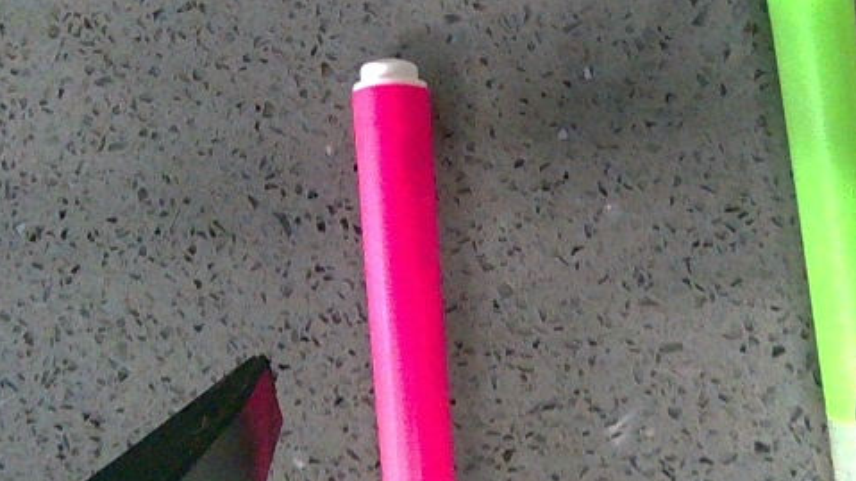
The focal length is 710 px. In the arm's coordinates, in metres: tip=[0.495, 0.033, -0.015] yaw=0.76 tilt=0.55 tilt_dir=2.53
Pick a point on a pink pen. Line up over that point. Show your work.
Pink pen: at (392, 97)
Spot straight below the gripper: (562, 333)
Offset right in the image ≈ -0.033 m
Offset up in the image ≈ 0.047 m
Image right, in the arm's axes = (cos(yaw), sin(yaw)) = (cos(0.76), sin(0.76)) = (0.725, 0.689)
Image up, in the arm's axes = (-sin(yaw), cos(yaw)) = (-0.689, 0.725)
Move = offset right × image right + offset up × image up = -0.033 × (0.725, 0.689) + 0.047 × (-0.689, 0.725) = (-0.056, 0.011) m
Target = tip + move = (0.495, 0.033) + (-0.056, 0.011) = (0.439, 0.044) m
Distance to move = √((-0.056)² + 0.011²) = 0.057 m
Lined up to begin with (within 0.02 m)? 0.057 ≥ 0.02, so no
